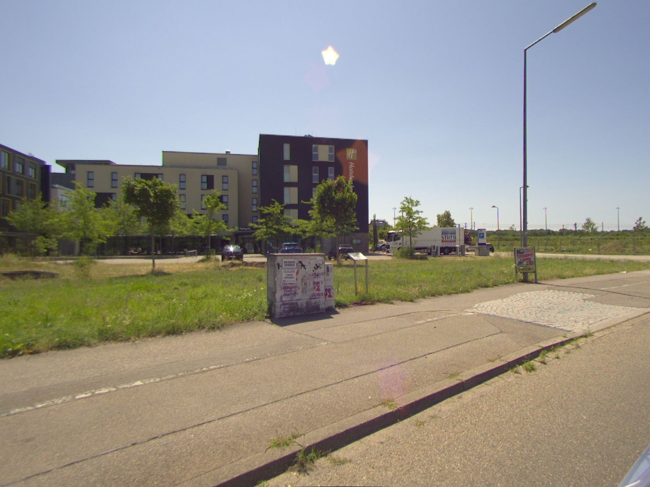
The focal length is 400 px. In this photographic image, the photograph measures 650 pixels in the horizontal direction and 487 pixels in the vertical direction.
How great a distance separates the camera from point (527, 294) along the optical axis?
1044 cm

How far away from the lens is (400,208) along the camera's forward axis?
38.4 metres

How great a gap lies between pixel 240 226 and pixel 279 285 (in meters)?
55.9

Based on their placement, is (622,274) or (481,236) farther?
(481,236)

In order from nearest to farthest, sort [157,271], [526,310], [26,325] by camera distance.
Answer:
[26,325]
[526,310]
[157,271]

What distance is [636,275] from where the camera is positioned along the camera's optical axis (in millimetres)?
15829

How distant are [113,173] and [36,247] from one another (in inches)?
684

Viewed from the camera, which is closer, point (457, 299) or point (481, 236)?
point (457, 299)

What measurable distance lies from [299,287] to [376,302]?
217 cm

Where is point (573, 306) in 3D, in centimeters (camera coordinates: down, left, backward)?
(137, -559, -883)

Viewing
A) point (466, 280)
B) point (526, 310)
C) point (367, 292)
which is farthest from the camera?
point (466, 280)

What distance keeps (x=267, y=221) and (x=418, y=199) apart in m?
21.3

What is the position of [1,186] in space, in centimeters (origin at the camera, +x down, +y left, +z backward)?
(-800, 4654, -6019)

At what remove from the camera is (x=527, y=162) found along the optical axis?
46.8 ft

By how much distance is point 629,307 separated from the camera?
8807 millimetres

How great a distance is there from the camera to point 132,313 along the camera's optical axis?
7.31m

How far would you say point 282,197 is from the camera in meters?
56.5

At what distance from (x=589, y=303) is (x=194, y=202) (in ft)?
201

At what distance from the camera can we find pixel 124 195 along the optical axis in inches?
785

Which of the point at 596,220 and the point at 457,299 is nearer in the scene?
the point at 457,299

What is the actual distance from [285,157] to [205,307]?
50.3 meters

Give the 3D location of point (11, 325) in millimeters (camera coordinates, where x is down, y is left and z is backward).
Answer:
(1185, 4711, -6318)

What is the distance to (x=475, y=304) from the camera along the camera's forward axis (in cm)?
889
